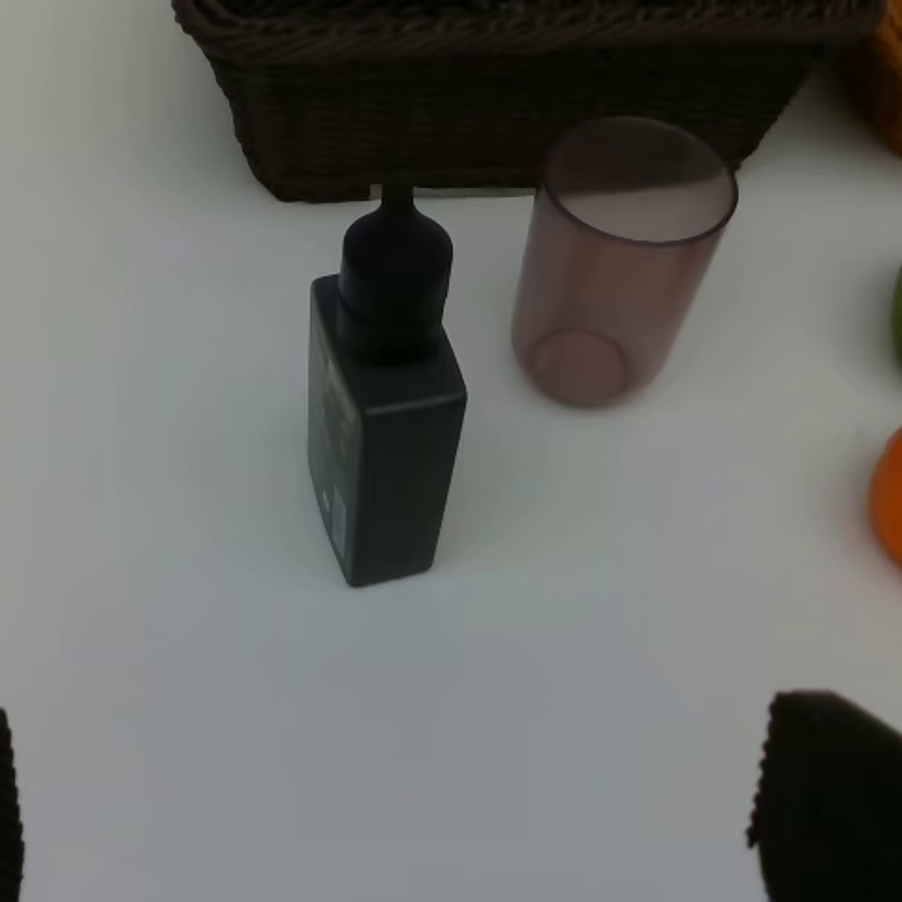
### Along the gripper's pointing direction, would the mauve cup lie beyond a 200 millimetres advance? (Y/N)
Y.

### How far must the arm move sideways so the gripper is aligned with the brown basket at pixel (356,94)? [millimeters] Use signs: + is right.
-1

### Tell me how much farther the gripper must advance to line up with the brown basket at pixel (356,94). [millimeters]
385

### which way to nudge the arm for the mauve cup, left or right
right

